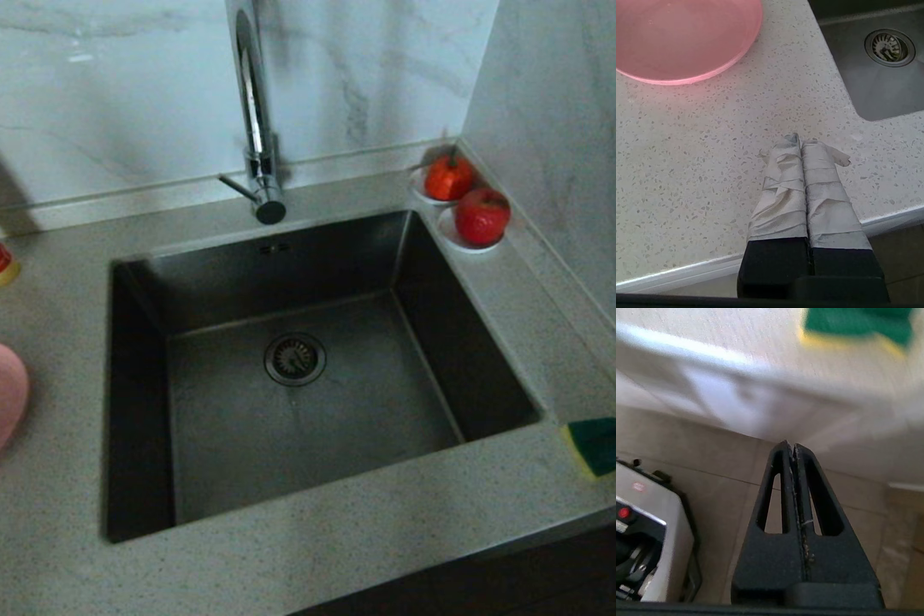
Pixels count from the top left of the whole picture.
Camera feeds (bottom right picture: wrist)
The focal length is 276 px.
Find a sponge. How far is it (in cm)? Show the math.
Position in the image: (858, 325)
Endpoints: (800, 332), (912, 332)
Apparent size = 912 - 800 = 112 px
Real size ≈ 10.6 cm
Depth = focal length * real size / apparent size = 276 * 10.6 / 112 = 26.1 cm
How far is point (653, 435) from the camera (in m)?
1.040
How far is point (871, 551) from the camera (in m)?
1.073
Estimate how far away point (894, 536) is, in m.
1.087
